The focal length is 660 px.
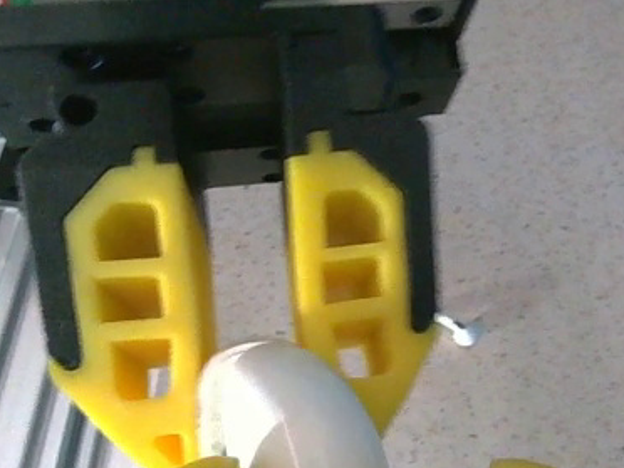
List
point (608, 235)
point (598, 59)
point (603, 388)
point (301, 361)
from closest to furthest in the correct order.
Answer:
point (301, 361)
point (603, 388)
point (608, 235)
point (598, 59)

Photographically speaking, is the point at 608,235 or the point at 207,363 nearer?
the point at 207,363

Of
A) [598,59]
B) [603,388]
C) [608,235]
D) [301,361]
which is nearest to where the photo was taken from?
[301,361]

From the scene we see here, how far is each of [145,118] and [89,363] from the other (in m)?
0.04

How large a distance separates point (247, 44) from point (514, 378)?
32.9 cm

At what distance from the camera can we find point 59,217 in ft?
0.37

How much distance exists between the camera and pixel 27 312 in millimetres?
398

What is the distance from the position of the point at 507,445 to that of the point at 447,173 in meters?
0.19

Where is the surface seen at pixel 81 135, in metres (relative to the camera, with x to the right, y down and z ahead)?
(-0.038, -0.017, 0.113)

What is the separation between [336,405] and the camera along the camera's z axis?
0.09 m

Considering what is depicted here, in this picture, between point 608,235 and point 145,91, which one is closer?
point 145,91

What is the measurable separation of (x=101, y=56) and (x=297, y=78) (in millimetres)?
35

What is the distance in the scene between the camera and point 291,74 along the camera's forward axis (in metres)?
0.12

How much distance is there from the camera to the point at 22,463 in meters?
0.36

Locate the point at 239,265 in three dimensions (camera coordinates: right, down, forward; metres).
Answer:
(-0.045, 0.020, 0.419)

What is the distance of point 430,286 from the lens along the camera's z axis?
0.385ft

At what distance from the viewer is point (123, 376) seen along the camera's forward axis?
11.5 centimetres

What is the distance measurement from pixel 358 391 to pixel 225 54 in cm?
6.5

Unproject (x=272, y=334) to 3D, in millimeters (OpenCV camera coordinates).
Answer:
(-23, 61, 400)

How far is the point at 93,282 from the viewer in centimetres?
11.2

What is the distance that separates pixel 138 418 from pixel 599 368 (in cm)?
35.8

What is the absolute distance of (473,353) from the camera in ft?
1.31

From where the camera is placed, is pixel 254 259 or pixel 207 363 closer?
pixel 207 363
